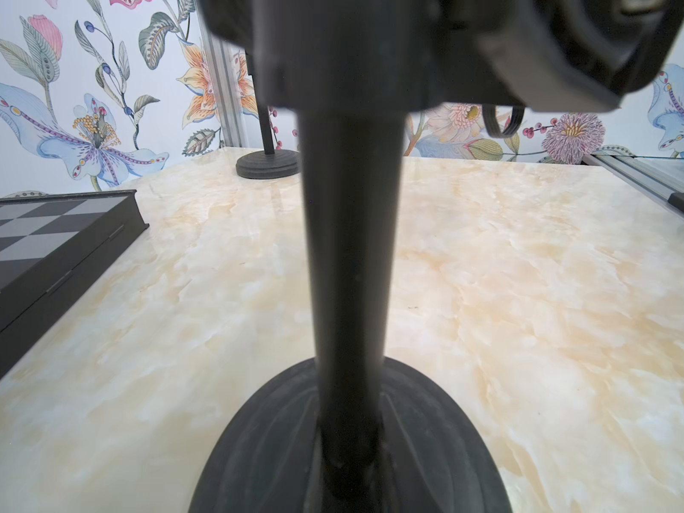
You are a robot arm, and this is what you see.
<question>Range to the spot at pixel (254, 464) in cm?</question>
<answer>9.6 centimeters</answer>
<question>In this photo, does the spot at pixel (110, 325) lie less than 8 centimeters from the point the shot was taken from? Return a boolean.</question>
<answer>false</answer>
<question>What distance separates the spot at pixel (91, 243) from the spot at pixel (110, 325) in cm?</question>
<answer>8.0 centimeters</answer>
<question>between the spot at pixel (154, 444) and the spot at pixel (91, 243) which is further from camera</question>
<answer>the spot at pixel (91, 243)</answer>
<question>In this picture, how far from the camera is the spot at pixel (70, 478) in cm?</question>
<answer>12.5 centimeters</answer>
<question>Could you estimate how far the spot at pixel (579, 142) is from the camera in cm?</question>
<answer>49.3 centimeters</answer>
